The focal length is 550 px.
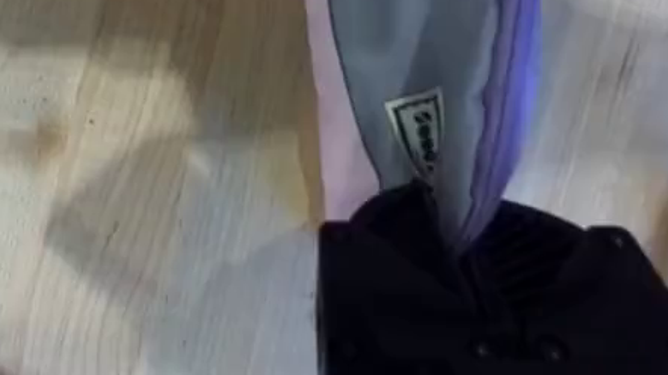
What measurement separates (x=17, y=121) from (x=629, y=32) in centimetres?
28.3

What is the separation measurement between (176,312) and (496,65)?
0.157 metres

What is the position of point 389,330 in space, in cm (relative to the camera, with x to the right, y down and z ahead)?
(1.3, 3.3, 13.0)

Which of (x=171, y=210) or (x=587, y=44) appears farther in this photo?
(x=587, y=44)

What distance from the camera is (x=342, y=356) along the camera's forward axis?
12.5cm

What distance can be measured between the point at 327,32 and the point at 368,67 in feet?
0.065

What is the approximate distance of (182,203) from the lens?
0.726 feet

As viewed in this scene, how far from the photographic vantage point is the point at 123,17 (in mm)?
204

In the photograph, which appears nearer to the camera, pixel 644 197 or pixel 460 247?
pixel 460 247

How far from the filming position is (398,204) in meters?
0.173

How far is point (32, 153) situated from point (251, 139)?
0.083m

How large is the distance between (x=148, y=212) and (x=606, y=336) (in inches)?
6.45

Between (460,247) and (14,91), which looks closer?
(460,247)

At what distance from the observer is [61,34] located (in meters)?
0.198

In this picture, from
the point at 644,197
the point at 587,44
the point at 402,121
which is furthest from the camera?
the point at 644,197

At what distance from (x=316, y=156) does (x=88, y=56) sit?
98mm

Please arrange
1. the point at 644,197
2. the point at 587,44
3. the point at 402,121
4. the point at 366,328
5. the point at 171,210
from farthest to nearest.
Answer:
the point at 644,197
the point at 587,44
the point at 171,210
the point at 402,121
the point at 366,328

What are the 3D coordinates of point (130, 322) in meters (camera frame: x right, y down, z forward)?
(-0.083, 0.055, 0.221)

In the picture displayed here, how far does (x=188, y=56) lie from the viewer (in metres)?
0.213

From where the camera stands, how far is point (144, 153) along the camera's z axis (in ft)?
0.700

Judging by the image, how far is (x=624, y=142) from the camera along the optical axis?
11.45 inches

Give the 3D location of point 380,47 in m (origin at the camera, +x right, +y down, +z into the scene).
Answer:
(0.015, -0.047, 0.184)

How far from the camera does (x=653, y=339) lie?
5.08 inches
